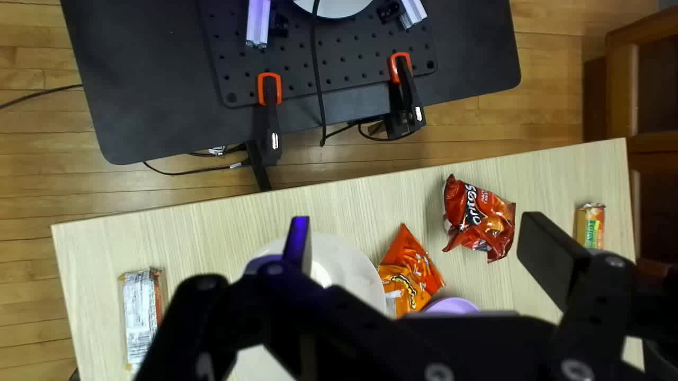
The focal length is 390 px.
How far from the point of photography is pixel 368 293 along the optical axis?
52.0cm

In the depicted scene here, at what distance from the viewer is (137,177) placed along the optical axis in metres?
1.144

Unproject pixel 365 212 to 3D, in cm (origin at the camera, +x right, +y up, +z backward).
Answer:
(3.3, -3.9, -57.1)

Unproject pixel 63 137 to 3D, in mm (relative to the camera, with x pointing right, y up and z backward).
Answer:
(-781, 135, -1084)

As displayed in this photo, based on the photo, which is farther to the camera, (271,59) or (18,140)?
(18,140)

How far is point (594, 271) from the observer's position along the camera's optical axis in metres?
0.104

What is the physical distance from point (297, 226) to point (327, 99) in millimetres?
402

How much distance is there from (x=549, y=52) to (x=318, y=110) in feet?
4.501

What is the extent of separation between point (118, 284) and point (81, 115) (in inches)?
32.69

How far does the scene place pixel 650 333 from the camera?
0.106m

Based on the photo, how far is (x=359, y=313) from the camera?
0.086 m

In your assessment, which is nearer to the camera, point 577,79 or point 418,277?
point 418,277

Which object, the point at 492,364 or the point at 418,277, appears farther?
the point at 418,277

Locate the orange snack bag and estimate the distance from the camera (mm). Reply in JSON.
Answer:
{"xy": [410, 274], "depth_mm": 533}

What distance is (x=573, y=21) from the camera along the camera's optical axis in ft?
5.076

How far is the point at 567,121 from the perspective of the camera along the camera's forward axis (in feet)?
5.110

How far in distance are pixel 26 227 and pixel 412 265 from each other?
1.097 metres

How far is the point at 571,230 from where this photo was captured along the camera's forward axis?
2.233ft
